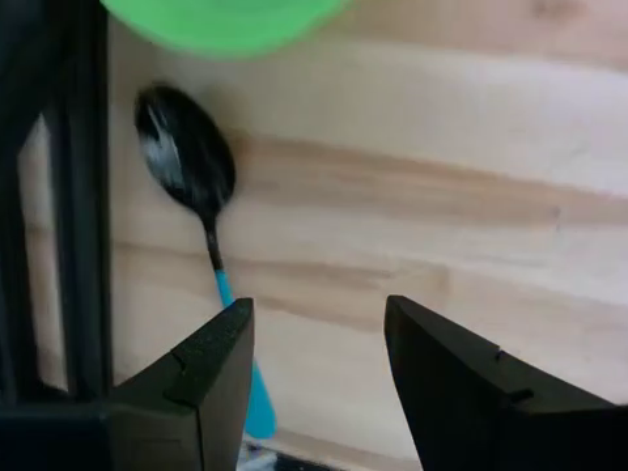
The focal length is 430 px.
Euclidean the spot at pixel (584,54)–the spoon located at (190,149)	16 centimetres
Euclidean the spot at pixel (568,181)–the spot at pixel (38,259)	28 centimetres
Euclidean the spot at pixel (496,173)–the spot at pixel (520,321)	7 centimetres
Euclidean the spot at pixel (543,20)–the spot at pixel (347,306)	14 centimetres
